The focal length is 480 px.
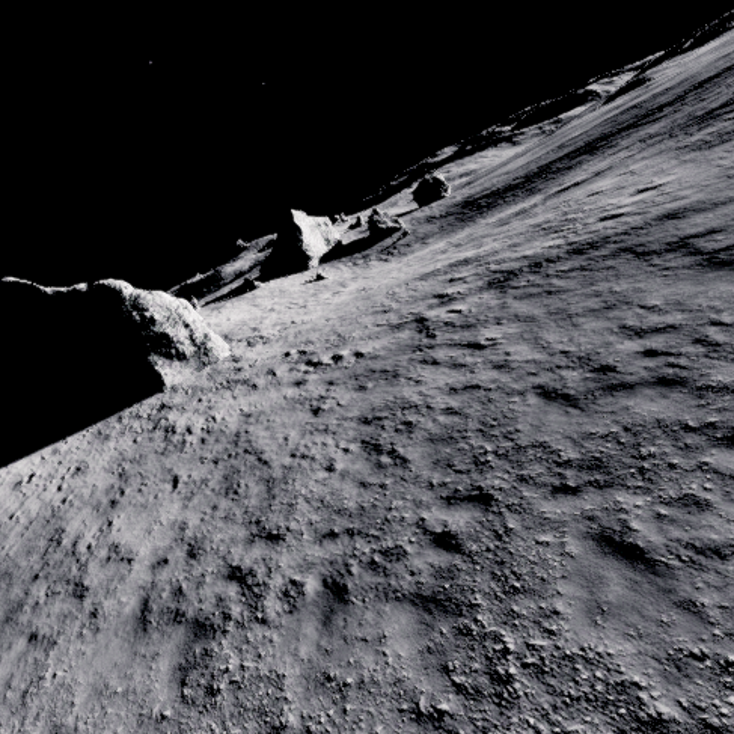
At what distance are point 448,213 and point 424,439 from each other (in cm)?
5624

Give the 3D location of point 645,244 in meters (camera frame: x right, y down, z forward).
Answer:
(8.26, -3.60, 15.58)

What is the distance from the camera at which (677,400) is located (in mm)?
8540

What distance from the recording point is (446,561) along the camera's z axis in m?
7.23

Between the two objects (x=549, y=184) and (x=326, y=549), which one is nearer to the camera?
(x=326, y=549)

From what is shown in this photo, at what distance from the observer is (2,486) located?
17.3 meters

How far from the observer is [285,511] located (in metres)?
10.1

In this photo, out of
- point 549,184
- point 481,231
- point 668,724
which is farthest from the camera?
point 549,184

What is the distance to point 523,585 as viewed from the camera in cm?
637

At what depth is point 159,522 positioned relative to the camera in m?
11.6

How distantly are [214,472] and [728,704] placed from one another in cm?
1149

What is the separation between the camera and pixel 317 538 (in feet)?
29.3

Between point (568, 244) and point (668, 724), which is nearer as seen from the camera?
point (668, 724)

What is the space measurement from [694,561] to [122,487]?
1425cm

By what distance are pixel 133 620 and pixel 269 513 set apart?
10.8ft

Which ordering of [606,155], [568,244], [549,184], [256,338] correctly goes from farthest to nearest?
[549,184], [606,155], [256,338], [568,244]

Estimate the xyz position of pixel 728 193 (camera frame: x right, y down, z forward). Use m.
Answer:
(11.04, -5.27, 16.37)

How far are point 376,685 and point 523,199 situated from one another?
1902 inches

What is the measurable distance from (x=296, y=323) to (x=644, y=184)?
58.3 feet

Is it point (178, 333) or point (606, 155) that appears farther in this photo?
point (606, 155)

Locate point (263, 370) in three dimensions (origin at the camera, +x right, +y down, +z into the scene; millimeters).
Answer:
(-4551, 164, 20465)

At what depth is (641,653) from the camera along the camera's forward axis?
5122mm

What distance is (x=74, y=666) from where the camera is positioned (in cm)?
798
